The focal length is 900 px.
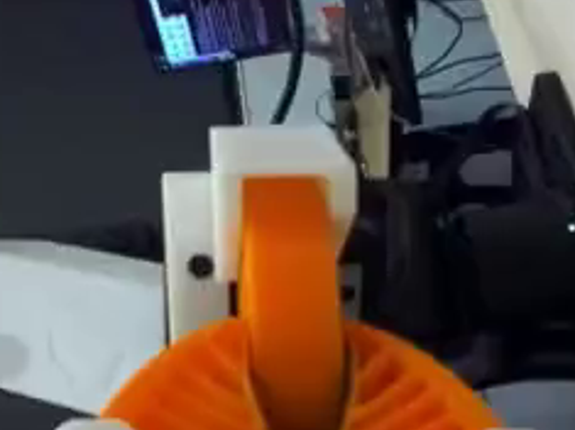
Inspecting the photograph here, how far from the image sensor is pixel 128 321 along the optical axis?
318mm

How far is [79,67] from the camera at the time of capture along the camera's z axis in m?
3.040

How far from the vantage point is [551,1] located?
1.589 feet

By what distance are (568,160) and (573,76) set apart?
0.043 meters

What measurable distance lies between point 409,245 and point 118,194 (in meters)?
2.532

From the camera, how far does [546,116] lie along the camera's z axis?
484mm

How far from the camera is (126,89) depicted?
301.1cm

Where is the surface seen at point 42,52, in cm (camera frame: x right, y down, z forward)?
(-82.4, -54.4, 306.7)

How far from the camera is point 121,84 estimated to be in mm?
3015

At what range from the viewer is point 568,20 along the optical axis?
1.515 ft

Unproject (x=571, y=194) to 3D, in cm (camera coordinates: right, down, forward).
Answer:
(14.3, -1.0, 45.4)

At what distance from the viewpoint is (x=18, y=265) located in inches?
13.03

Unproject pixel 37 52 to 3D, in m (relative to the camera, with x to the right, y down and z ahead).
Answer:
(-0.840, -0.544, 3.068)

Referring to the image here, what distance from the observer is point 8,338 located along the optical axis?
0.335 meters
